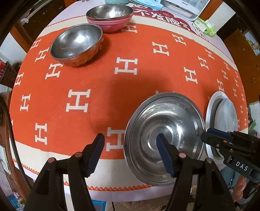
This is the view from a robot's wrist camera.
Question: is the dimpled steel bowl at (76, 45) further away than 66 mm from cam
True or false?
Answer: true

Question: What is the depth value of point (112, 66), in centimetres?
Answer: 19.4 cm, roughly.

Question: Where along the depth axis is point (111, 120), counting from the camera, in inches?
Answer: I'd estimate 6.9 in.

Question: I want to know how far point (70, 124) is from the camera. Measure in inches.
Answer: The depth is 6.4 in.

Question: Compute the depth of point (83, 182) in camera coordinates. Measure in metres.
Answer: 0.047 m.

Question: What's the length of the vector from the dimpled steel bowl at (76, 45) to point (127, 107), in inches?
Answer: Straight line: 6.9 in.

